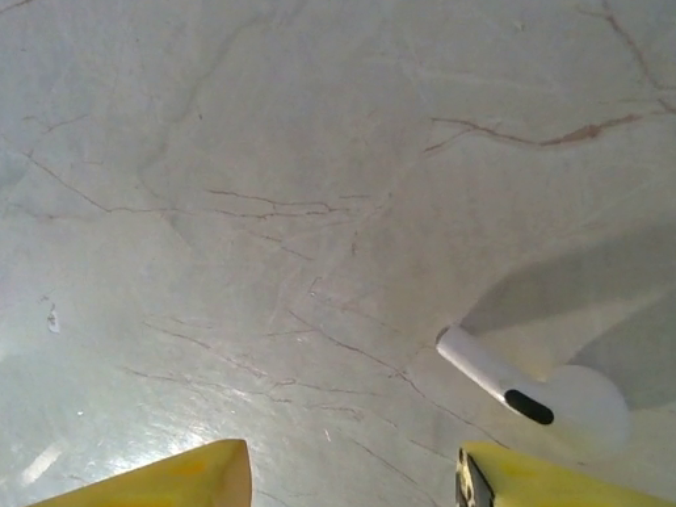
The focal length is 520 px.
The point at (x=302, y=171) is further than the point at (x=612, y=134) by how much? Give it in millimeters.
27 mm

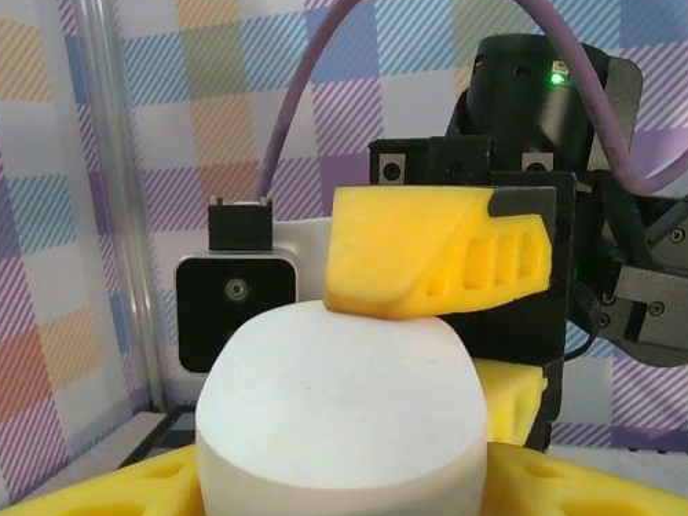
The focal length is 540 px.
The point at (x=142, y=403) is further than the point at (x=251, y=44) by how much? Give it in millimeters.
121 mm

